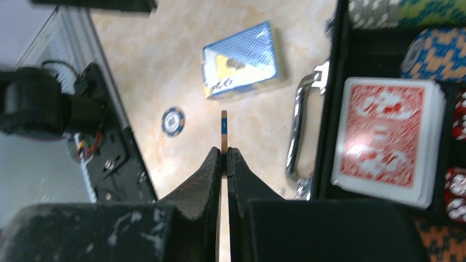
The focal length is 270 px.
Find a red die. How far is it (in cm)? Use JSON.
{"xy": [463, 179], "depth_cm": 18.6}
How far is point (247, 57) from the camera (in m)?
0.295
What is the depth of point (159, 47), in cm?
39.8
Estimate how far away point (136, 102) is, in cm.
41.2
